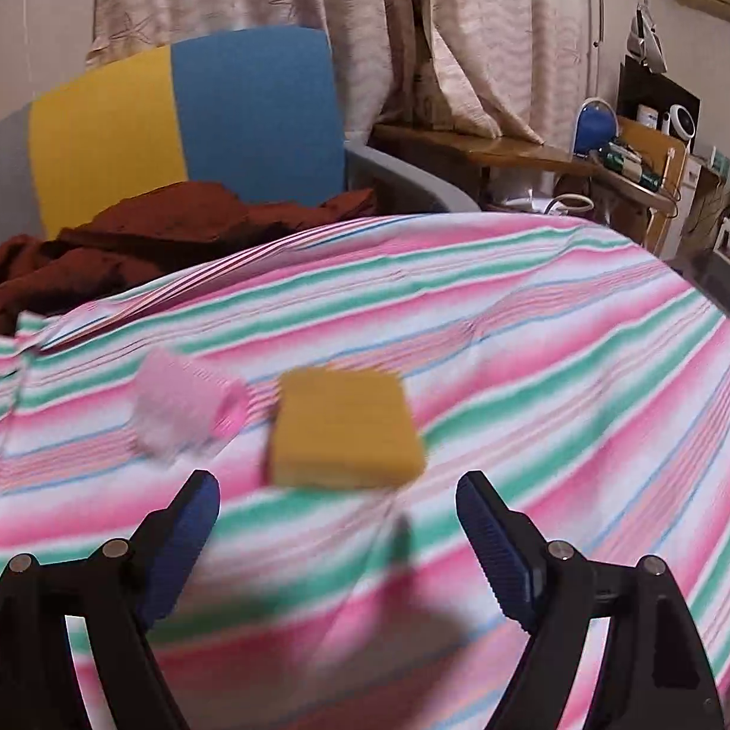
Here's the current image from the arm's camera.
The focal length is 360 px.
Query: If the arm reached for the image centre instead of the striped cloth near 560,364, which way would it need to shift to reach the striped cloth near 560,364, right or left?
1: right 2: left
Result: 1
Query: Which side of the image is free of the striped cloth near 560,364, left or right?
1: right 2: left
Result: 2
